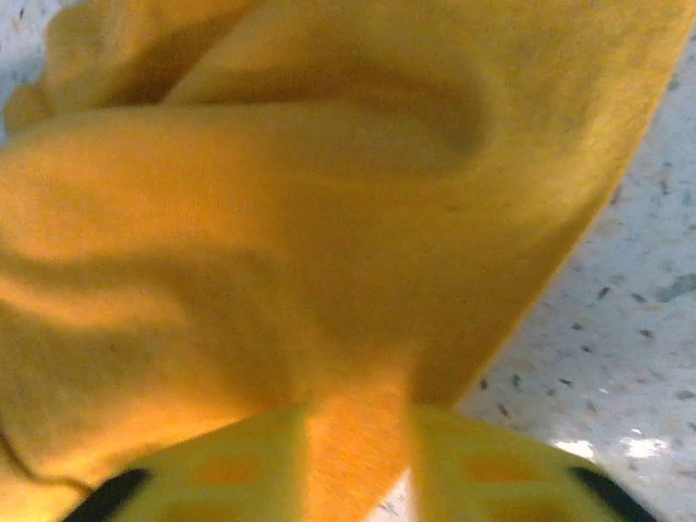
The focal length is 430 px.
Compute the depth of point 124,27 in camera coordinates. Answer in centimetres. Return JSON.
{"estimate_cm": 8.1}
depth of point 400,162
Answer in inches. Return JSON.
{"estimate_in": 2.9}
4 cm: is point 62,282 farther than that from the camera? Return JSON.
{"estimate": true}
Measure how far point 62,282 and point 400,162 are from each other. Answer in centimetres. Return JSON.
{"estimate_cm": 7.3}
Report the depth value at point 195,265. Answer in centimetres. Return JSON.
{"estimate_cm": 8.6}
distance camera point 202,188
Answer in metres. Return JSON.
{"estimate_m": 0.079}
